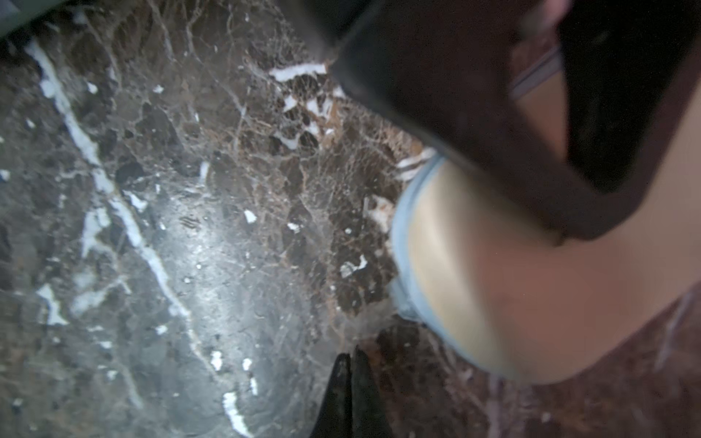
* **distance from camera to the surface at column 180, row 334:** 0.11 m
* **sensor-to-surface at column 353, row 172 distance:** 0.11 m
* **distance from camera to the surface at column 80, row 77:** 0.12 m
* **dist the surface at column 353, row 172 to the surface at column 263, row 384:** 0.10 m
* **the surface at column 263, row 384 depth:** 0.11 m
